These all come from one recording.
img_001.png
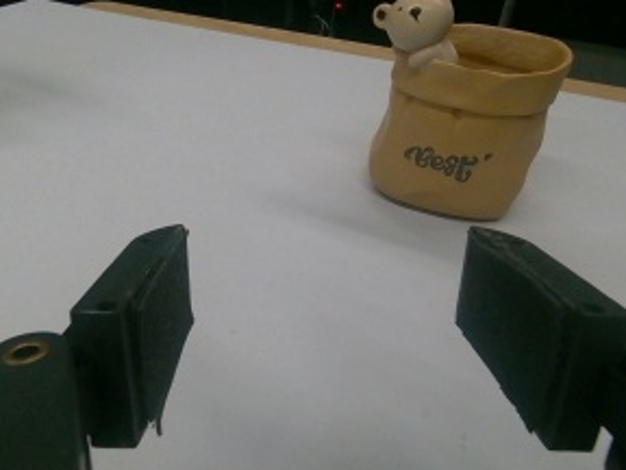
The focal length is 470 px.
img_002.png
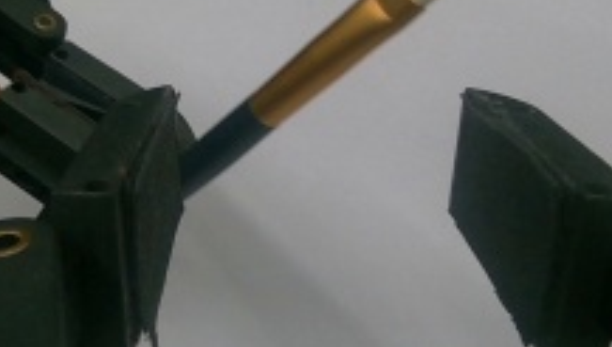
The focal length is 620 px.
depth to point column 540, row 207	3.1 inches
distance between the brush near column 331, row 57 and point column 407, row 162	6.9 inches
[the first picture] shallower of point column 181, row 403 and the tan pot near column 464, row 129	Point column 181, row 403
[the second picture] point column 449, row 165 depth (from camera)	10.1 inches
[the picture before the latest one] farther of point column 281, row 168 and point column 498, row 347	Point column 281, row 168
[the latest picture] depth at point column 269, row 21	14.0 inches
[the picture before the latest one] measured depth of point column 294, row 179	10.9 inches
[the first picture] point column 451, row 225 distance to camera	9.7 inches
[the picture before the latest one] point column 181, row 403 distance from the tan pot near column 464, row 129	6.5 inches
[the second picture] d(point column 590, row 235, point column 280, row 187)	7.3 inches
